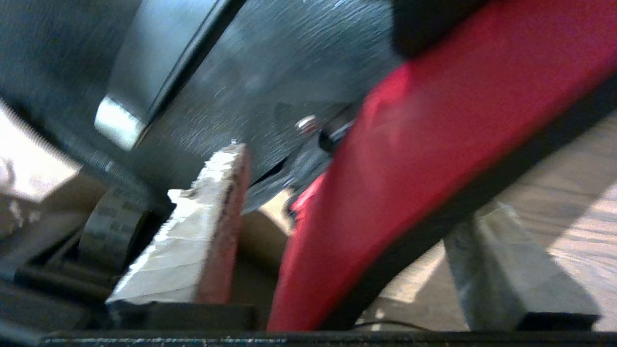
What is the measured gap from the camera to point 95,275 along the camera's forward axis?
0.295 m

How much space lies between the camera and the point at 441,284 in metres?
0.443

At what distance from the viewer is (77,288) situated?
274 mm

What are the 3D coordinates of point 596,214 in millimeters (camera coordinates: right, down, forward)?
(304, 40, 326)

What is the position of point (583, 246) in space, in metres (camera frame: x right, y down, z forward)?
(0.315, 0.080, 0.354)

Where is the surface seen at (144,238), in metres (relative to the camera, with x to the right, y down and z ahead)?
(-0.179, 0.067, 0.336)

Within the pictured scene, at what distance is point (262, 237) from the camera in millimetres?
445

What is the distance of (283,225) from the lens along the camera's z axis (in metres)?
0.421

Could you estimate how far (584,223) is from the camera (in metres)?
0.335

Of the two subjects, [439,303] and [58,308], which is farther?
[439,303]

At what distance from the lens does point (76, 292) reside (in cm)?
27.3

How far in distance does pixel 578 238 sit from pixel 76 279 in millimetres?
522

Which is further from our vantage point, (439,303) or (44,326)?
(439,303)

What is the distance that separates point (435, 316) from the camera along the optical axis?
0.489m

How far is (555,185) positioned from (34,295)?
0.497m

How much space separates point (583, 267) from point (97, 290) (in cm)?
52.8

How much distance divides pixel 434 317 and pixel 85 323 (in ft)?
1.515

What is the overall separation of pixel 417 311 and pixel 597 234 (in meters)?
0.258

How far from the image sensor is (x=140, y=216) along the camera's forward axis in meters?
0.328

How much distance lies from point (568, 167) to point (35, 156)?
2.257 ft
